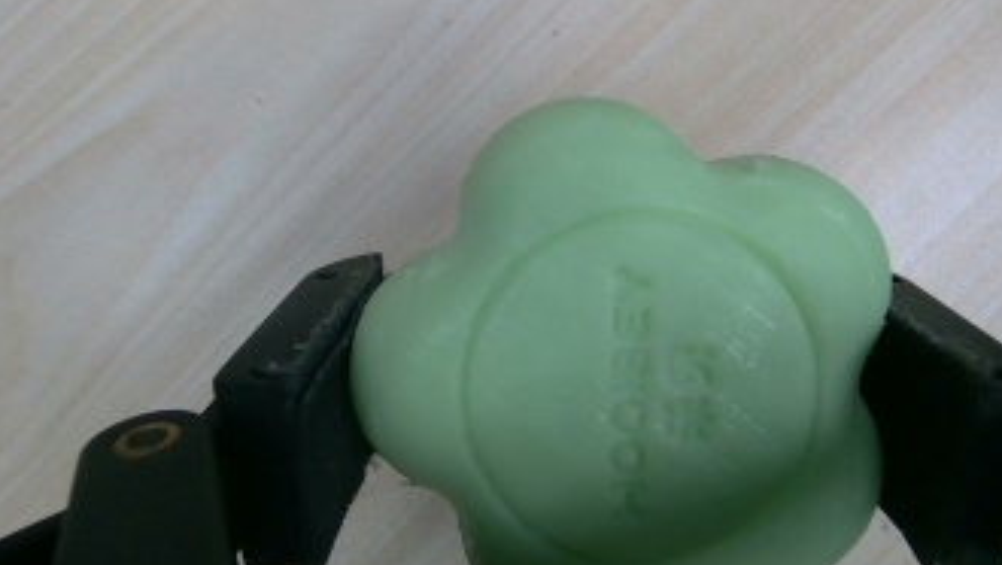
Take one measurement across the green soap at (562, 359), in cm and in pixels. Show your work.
True size ~ 5.9 cm
Edge pixels: (353, 359), (863, 359)
Size in pixels = 863 - 353 = 510 px
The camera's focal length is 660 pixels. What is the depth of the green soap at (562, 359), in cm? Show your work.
Depth = focal length * true size / size in pixels = 660 * 5.9 / 510 = 7.6 cm
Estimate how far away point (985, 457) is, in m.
0.068
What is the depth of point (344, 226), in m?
0.153
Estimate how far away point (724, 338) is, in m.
0.070
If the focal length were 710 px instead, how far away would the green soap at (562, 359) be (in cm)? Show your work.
Depth = focal length * true size / size in pixels = 710 * 5.9 / 510 = 8.2 cm
